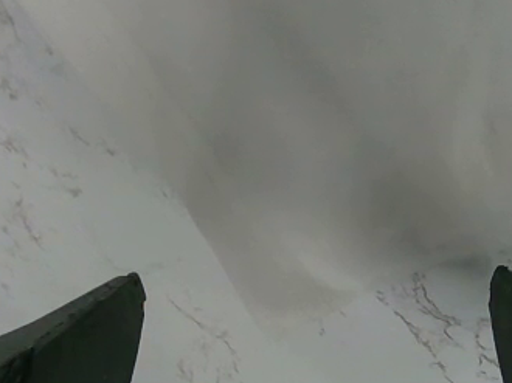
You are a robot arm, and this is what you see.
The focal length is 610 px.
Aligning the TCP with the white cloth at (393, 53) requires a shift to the right.
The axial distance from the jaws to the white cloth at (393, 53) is 3.1 cm.
